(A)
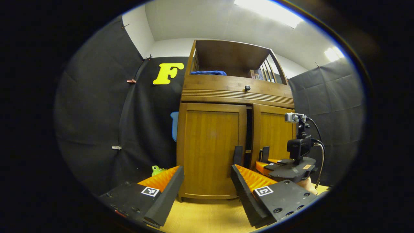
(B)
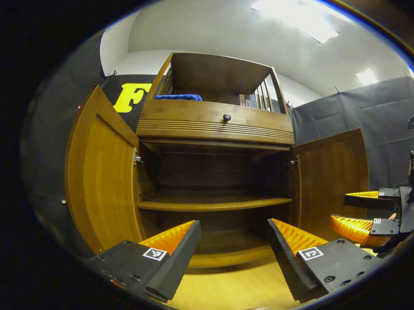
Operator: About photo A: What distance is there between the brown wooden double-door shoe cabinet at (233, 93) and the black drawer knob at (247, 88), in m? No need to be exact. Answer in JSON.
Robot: {"answer_m": 0.07}
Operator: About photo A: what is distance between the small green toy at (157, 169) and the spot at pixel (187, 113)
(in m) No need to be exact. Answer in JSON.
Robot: {"answer_m": 0.40}
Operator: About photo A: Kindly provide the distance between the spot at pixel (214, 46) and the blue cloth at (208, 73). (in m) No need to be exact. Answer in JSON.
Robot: {"answer_m": 0.38}
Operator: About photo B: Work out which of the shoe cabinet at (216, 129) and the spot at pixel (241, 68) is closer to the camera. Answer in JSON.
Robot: {"answer": "shoe cabinet at (216, 129)"}
